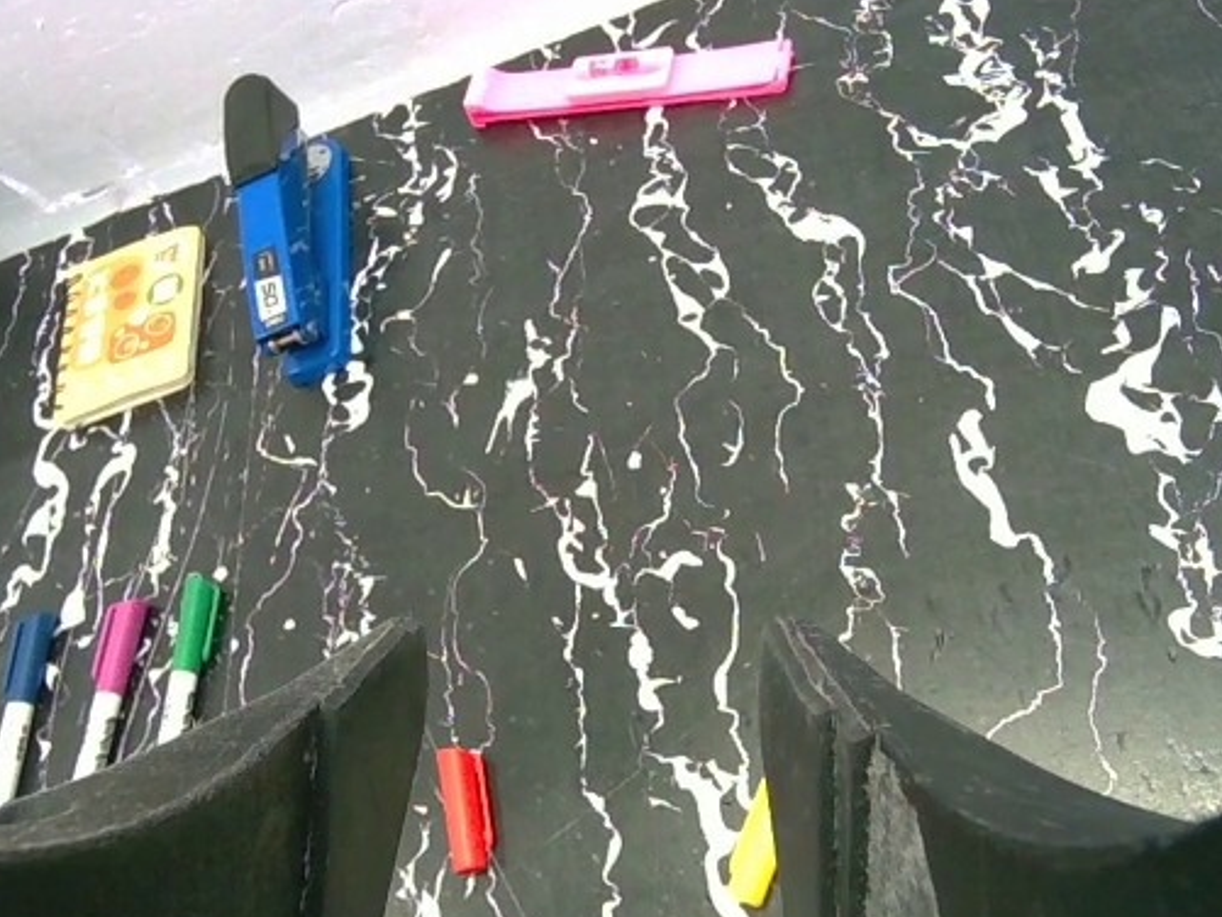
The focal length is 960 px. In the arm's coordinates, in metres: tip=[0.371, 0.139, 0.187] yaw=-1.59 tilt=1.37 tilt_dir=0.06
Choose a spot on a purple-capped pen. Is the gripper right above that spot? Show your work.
Purple-capped pen: pixel (123, 623)
Where the gripper would land: (804, 820)
Gap right in the picture ≈ -0.277 m
Gap up in the picture ≈ 0.098 m
Picture right, in the arm's axes = (cos(yaw), sin(yaw)) = (cos(-1.59), sin(-1.59)) = (-0.019, -1.000)
Picture up, in the arm's axes = (-sin(yaw), cos(yaw)) = (1.000, -0.019)
Move = gap right × picture right + gap up × picture up = -0.277 × (-0.019, -1.000) + 0.098 × (1.000, -0.019) = (0.103, 0.275) m
Goal = tip + move = (0.371, 0.139) + (0.103, 0.275) = (0.474, 0.414) m
Distance to move = √(0.103² + 0.275²) = 0.294 m
Lined up (within 0.02 m)? 0.294 ≥ 0.02, so no
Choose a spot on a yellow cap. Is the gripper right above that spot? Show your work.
Yellow cap: pixel (752, 867)
Where the gripper would land: (804, 820)
Gap right in the picture ≈ -0.016 m
Gap up in the picture ≈ -0.013 m
Picture right, in the arm's axes = (cos(yaw), sin(yaw)) = (cos(-1.59), sin(-1.59)) = (-0.019, -1.000)
Picture up, in the arm's axes = (-sin(yaw), cos(yaw)) = (1.000, -0.019)
Move = gap right × picture right + gap up × picture up = -0.016 × (-0.019, -1.000) + (-0.013) × (1.000, -0.019) = (-0.013, 0.016) m
Goal = tip + move = (0.371, 0.139) + (-0.013, 0.016) = (0.358, 0.155) m
Distance to move = √((-0.013)² + 0.016²) = 0.021 m
Lined up (within 0.02 m)? 0.021 ≥ 0.02, so no
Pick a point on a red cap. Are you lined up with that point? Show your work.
Red cap: pixel (464, 786)
Where the gripper would land: (804, 820)
Gap right in the picture ≈ -0.111 m
Gap up in the picture ≈ 0.018 m
Picture right, in the arm's axes = (cos(yaw), sin(yaw)) = (cos(-1.59), sin(-1.59)) = (-0.019, -1.000)
Picture up, in the arm's axes = (-sin(yaw), cos(yaw)) = (1.000, -0.019)
Move = gap right × picture right + gap up × picture up = -0.111 × (-0.019, -1.000) + 0.018 × (1.000, -0.019) = (0.020, 0.111) m
Goal = tip + move = (0.371, 0.139) + (0.020, 0.111) = (0.391, 0.250) m
Distance to move = √(0.020² + 0.111²) = 0.113 m
Lined up (within 0.02 m)? 0.113 ≥ 0.02, so no
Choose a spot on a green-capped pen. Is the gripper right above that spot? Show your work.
Green-capped pen: pixel (198, 603)
Where the gripper would land: (804, 820)
Gap right in the picture ≈ -0.239 m
Gap up in the picture ≈ 0.101 m
Picture right, in the arm's axes = (cos(yaw), sin(yaw)) = (cos(-1.59), sin(-1.59)) = (-0.019, -1.000)
Picture up, in the arm's axes = (-sin(yaw), cos(yaw)) = (1.000, -0.019)
Move = gap right × picture right + gap up × picture up = -0.239 × (-0.019, -1.000) + 0.101 × (1.000, -0.019) = (0.106, 0.237) m
Goal = tip + move = (0.371, 0.139) + (0.106, 0.237) = (0.477, 0.376) m
Distance to move = √(0.106² + 0.237²) = 0.260 m
Lined up (within 0.02 m)? 0.260 ≥ 0.02, so no
